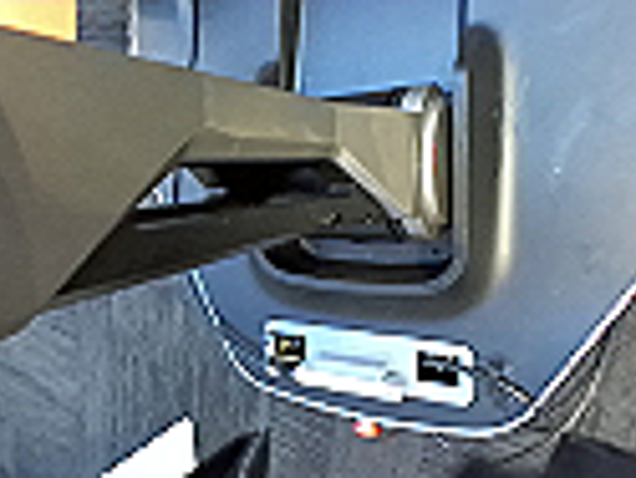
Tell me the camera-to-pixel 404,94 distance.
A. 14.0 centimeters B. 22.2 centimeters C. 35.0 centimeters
C.

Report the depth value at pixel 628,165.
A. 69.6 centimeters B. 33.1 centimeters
B.

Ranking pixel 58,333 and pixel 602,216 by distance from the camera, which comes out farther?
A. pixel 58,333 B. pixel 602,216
A.

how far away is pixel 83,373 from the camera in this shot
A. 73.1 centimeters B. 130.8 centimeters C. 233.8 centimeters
B.

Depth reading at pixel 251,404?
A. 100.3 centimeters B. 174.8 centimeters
A.

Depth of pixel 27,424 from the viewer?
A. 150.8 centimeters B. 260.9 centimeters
A.

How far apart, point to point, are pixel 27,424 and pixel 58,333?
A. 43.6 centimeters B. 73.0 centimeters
A.

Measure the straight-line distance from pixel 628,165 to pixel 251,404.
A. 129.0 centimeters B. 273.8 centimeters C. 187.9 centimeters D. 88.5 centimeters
D.

